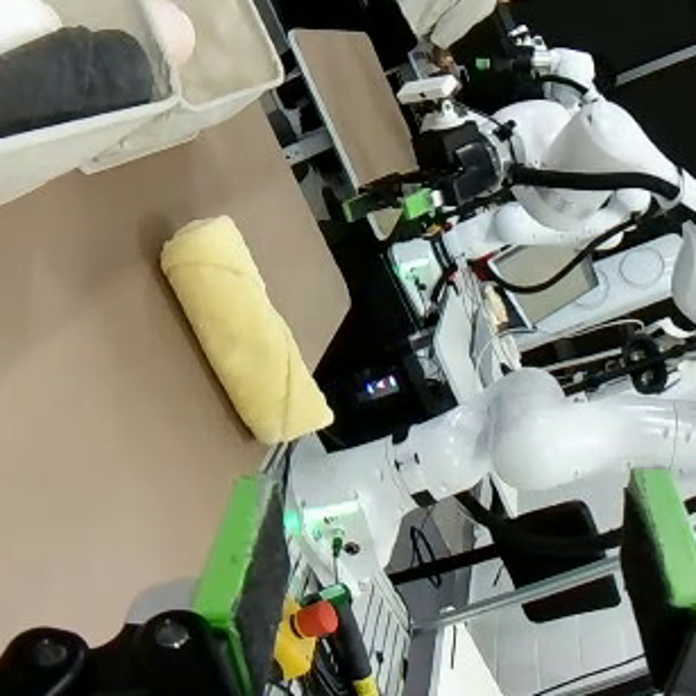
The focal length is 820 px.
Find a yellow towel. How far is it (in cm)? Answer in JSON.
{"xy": [252, 350], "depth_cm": 71.5}
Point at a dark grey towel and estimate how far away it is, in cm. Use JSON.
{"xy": [71, 75], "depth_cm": 46.2}
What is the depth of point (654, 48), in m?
4.117
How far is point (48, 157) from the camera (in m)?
0.430
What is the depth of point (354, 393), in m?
2.711
